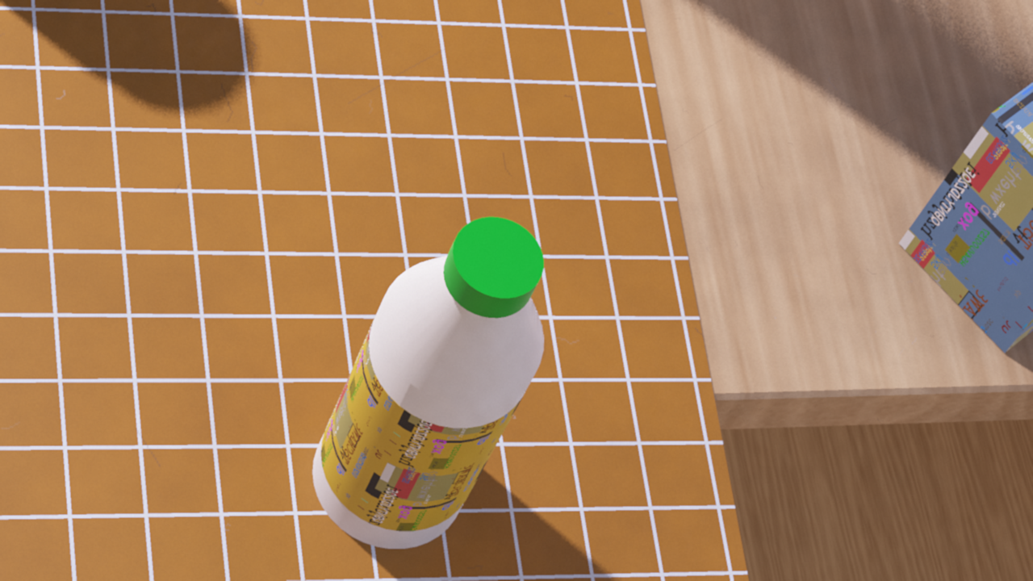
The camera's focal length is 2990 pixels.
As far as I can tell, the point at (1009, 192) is 45 in from the camera.
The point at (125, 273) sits 43 in from the camera.
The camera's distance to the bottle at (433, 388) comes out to 38 in.
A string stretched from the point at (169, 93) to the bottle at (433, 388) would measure 9 in.
